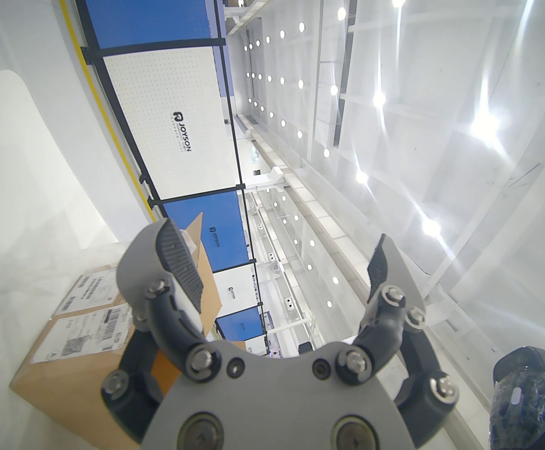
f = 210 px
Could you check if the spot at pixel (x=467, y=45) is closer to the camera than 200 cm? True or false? False.
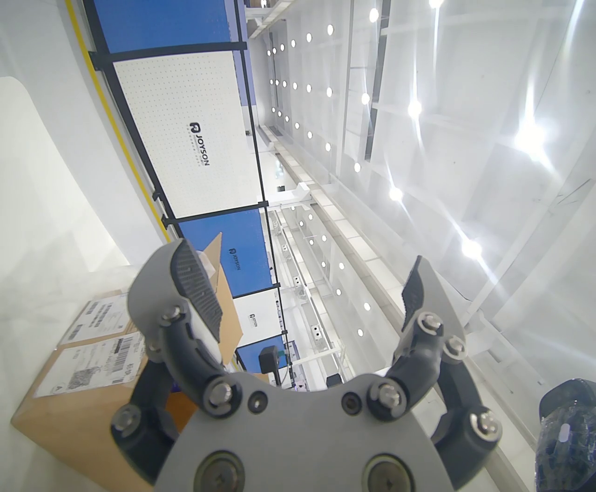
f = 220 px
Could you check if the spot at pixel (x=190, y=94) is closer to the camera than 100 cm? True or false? False.
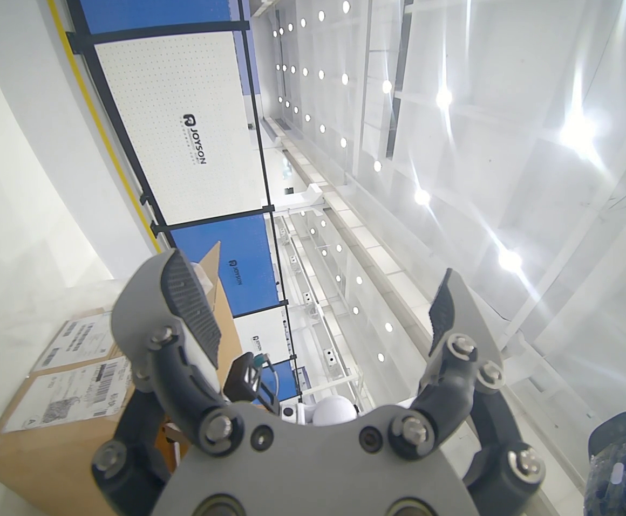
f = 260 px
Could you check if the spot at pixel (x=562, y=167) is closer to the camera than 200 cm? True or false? False.
